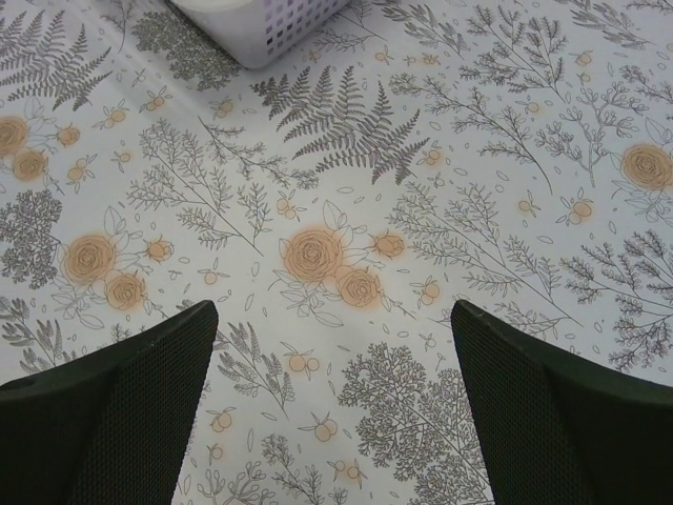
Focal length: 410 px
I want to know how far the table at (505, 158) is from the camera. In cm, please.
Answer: Somewhere near 32.1 centimetres.
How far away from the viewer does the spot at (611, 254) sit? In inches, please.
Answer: Depth: 11.6 inches.
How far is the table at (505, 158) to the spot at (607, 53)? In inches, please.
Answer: Looks like 5.5 inches.
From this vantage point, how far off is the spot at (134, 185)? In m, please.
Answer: I'd estimate 0.329 metres.
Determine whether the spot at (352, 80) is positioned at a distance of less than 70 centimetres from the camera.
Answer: yes
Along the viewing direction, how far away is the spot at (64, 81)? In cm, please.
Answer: I'd estimate 36.5 centimetres.
